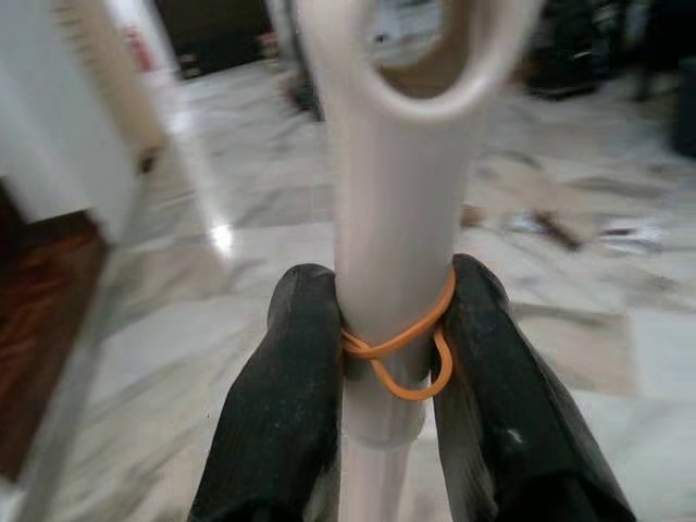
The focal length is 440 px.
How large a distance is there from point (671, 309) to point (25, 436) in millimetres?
1405

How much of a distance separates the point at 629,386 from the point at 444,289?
1003mm

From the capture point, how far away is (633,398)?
2.866 ft

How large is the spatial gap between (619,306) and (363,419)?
113.0 centimetres

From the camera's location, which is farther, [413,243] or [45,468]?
[45,468]

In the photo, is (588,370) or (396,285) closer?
(396,285)

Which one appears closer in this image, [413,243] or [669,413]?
[413,243]

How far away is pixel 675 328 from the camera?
966 millimetres

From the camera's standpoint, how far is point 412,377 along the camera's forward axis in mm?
85

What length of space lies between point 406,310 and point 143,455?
1.07m

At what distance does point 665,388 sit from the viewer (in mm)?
878

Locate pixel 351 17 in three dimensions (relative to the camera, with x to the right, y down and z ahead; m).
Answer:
(0.000, -0.043, 0.079)

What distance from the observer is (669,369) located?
0.90 m

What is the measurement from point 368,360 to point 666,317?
1152 mm

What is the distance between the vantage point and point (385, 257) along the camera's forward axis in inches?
2.70

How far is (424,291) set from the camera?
0.07 metres

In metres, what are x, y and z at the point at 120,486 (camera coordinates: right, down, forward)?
(-0.475, 0.461, 0.902)

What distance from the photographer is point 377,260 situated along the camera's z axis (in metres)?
0.07

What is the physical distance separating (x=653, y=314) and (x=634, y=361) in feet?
0.49

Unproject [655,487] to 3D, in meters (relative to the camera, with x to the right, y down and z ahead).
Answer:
(0.529, 0.400, 0.784)

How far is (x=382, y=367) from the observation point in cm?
7.7
